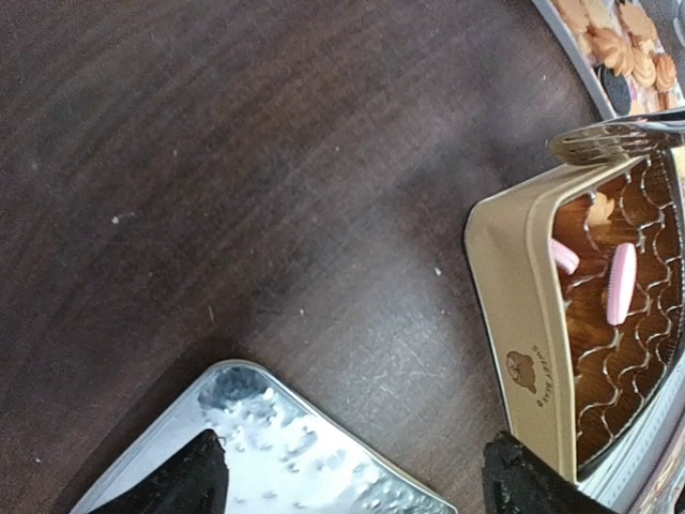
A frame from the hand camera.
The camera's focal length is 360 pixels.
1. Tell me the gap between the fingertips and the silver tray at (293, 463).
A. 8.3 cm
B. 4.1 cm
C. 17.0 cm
A
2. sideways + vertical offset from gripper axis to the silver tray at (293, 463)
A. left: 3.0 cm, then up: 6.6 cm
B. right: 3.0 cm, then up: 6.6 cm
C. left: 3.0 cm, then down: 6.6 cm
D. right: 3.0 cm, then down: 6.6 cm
C
